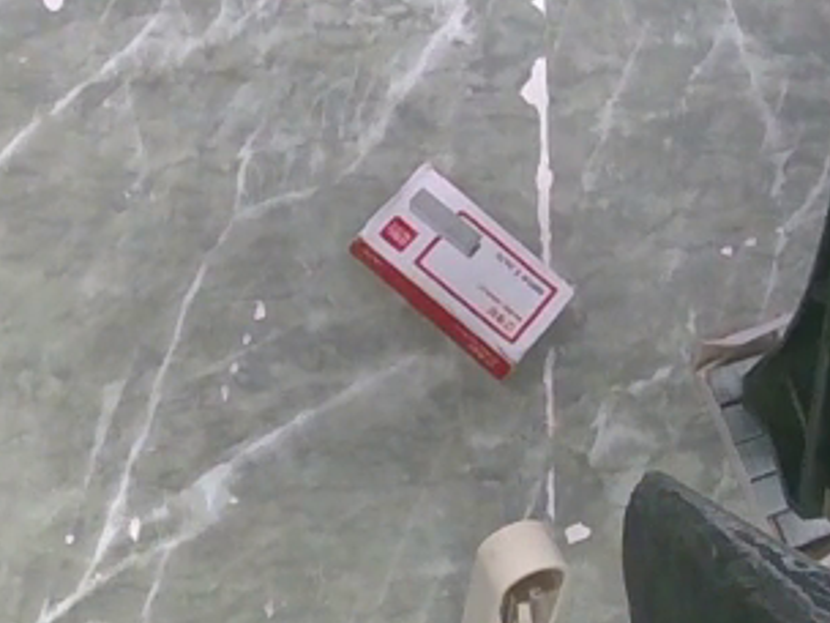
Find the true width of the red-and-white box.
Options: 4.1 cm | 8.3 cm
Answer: 4.1 cm
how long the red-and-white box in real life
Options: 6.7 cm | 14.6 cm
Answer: 6.7 cm
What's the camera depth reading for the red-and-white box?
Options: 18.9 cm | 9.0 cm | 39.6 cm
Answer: 39.6 cm
